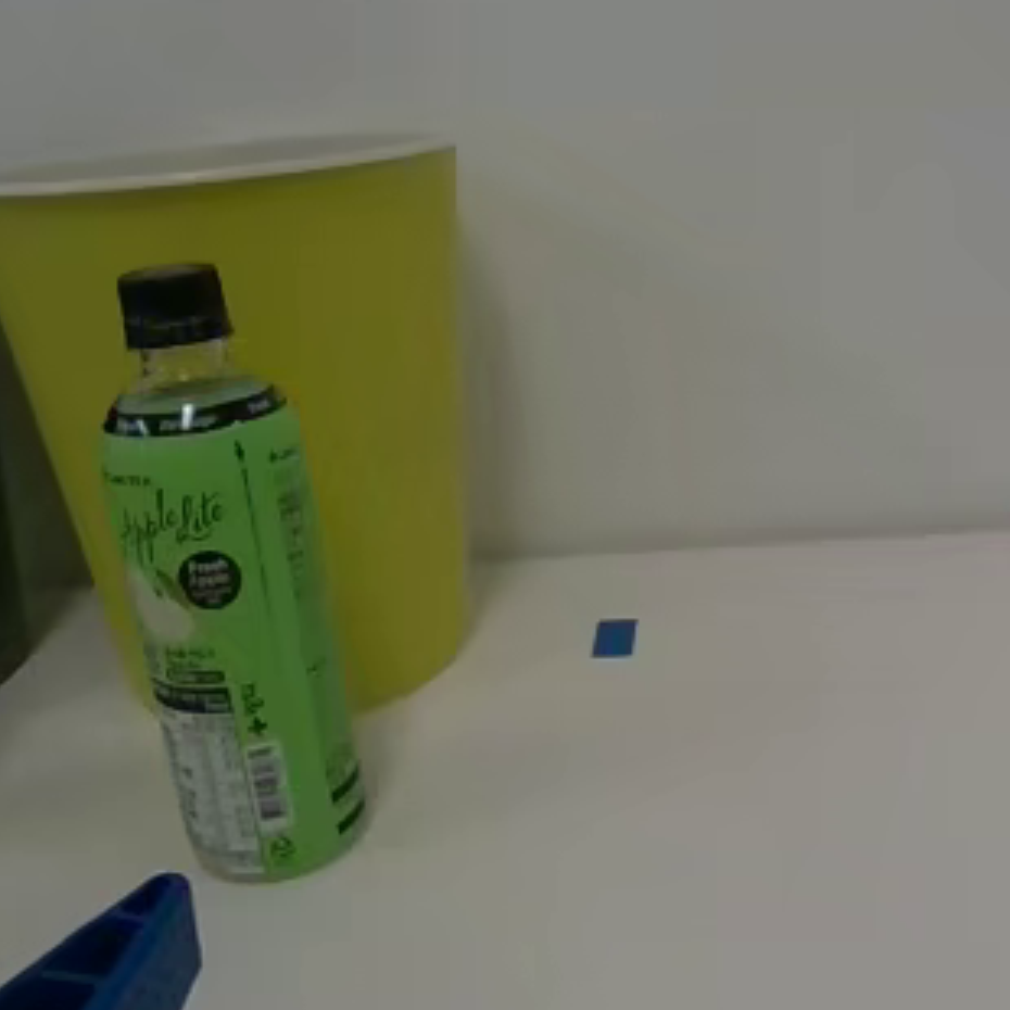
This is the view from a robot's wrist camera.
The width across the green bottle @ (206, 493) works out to 5.8 centimetres.
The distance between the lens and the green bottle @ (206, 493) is 38.5 centimetres.
